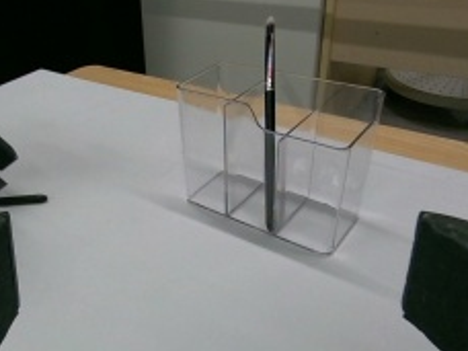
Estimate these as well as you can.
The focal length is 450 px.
Query: Which half of a mirrored copy of this photo contains the slim black pen @ (x=27, y=198), left or right?
Result: right
Query: Suppose the picture is rotated 270 degrees counterclockwise. Is the slim black pen @ (x=27, y=198) then in the top or bottom half?
Result: top
